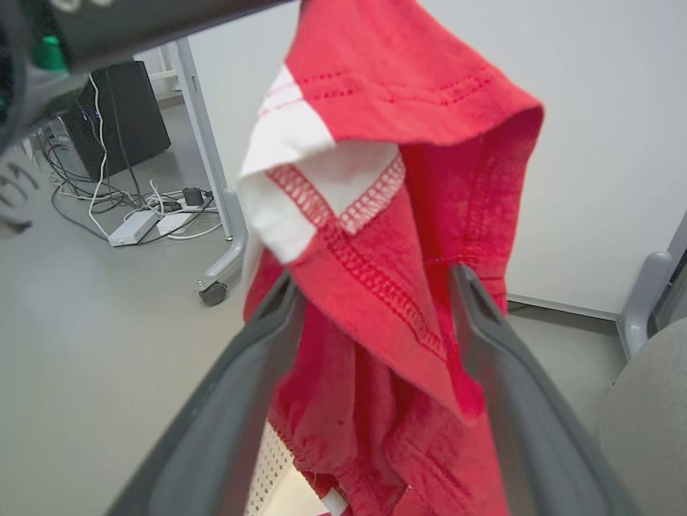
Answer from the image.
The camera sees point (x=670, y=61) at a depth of 0.421 m.
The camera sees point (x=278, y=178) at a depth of 0.075 m.
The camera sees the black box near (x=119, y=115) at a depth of 1.713 m.
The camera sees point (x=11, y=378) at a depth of 0.794 m.
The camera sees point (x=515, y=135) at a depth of 0.102 m.
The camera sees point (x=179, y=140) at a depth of 2.165 m.
